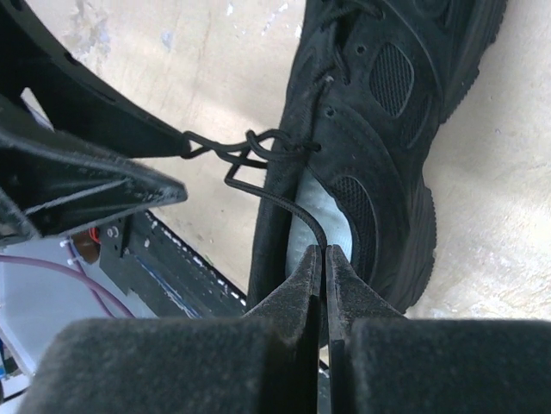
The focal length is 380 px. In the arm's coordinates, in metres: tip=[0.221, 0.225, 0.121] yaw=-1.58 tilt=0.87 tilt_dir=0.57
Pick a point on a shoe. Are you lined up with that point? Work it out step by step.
Shoe: pixel (378, 121)
Where the gripper would land if lowered vertically: (349, 239)
Error right in the picture: about 0.010 m
Error up in the picture: about 0.051 m
Picture right, in the arm's axes = (cos(yaw), sin(yaw)) = (cos(-1.58), sin(-1.58)) = (-0.009, -1.000)
Picture up, in the arm's axes = (-sin(yaw), cos(yaw)) = (1.000, -0.009)
Move = error right * picture right + error up * picture up = 0.010 * (-0.009, -1.000) + 0.051 * (1.000, -0.009) = (0.051, -0.010) m
Goal = tip + move = (0.221, 0.225) + (0.051, -0.010) = (0.272, 0.215) m
Distance to move = sqrt(0.051^2 + (-0.010)^2) = 0.052 m
Lined up (within 0.02 m)? 0.052 >= 0.02, so no
